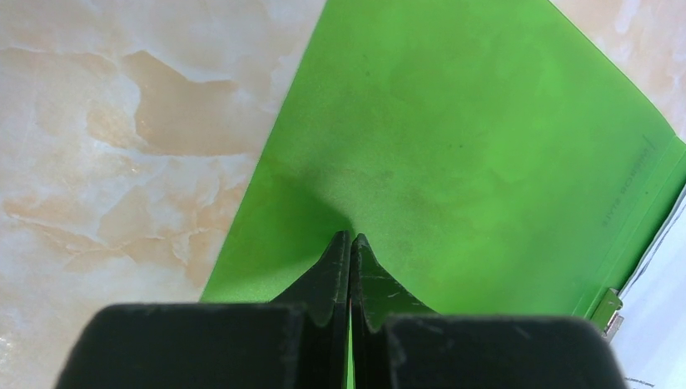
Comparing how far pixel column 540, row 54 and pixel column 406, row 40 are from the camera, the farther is pixel column 540, row 54.
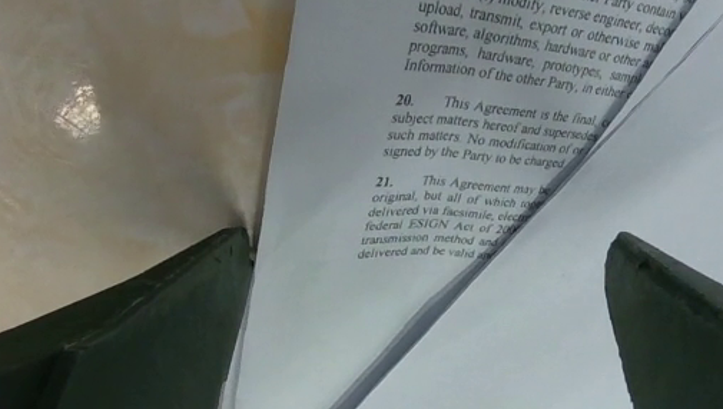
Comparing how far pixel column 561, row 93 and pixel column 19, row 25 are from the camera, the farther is pixel column 561, row 93.
